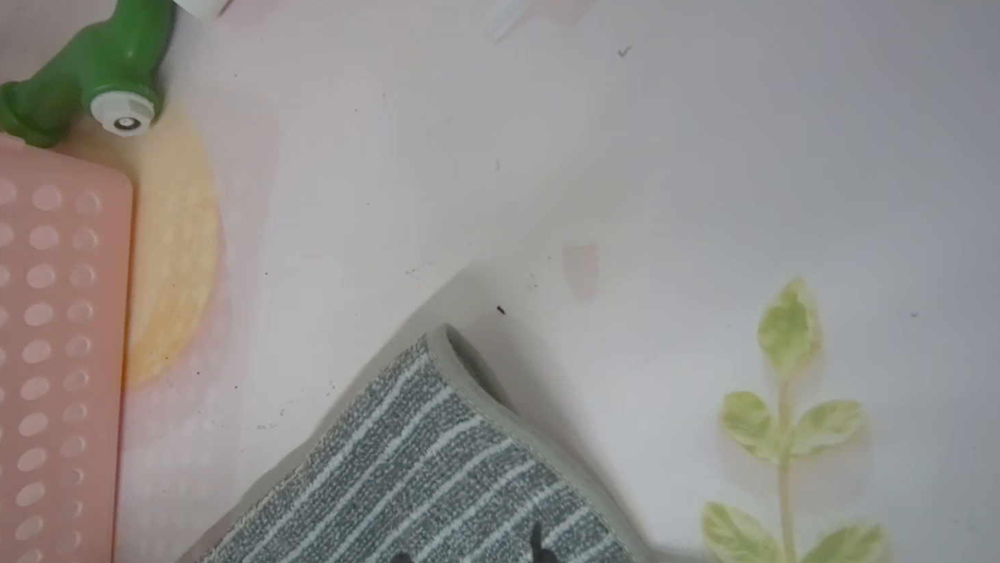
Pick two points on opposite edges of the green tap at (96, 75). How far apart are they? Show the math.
Physical span ≈ 4.6 cm
Edge pixels: (66, 45), (147, 124)
Span in pixels = √((147 − 66)² + (124 − 45)²) = 113 px
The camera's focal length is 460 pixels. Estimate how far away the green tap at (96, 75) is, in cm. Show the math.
Depth = focal length × physical span ÷ span in pixels = 460 × 4.6 ÷ 113 = 18.7 cm
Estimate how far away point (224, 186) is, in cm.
20.8
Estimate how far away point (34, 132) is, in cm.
21.3
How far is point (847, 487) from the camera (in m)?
0.147
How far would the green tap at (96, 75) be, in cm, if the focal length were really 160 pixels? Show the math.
Depth = focal length × physical span ÷ span in pixels = 160 × 4.6 ÷ 113 = 6.5 cm
